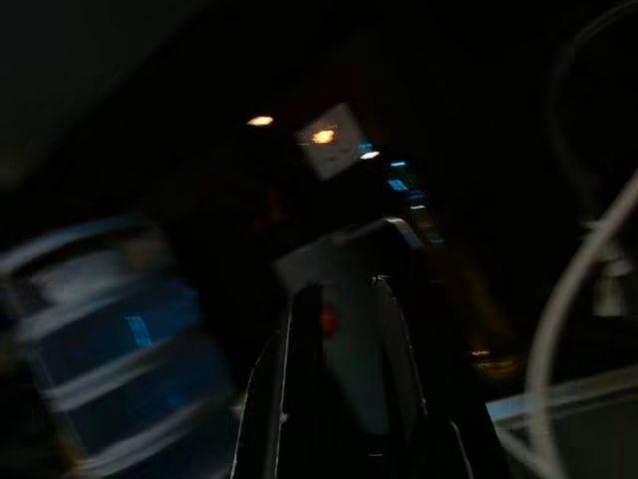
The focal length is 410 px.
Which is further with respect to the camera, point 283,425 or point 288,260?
point 288,260

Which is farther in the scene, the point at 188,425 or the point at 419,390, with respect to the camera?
the point at 188,425

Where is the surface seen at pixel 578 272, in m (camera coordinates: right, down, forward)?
(0.217, 0.037, 0.328)

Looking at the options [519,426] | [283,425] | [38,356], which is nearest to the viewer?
[283,425]

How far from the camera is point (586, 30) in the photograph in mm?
379

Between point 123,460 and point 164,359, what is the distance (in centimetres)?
12.4

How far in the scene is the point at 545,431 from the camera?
0.997 feet

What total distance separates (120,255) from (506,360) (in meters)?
0.522

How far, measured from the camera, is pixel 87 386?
50.0 centimetres

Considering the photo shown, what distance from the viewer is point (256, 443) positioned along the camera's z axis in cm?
6.1

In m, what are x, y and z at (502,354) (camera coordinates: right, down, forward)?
(0.214, 0.146, 0.456)

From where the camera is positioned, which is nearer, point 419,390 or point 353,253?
point 419,390

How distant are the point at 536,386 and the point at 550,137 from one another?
0.884ft

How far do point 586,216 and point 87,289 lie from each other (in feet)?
2.003

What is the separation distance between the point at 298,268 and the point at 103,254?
0.292m

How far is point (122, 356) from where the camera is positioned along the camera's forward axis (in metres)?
0.523

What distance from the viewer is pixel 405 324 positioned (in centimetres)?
7.8

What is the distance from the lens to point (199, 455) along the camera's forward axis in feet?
1.711

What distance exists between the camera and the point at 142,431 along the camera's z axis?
49.9 cm

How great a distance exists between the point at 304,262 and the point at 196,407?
269mm

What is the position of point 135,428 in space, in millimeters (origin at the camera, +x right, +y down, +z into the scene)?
(-237, 260, 509)

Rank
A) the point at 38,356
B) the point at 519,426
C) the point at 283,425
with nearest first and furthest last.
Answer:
the point at 283,425
the point at 519,426
the point at 38,356

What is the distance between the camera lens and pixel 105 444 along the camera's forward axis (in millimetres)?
503
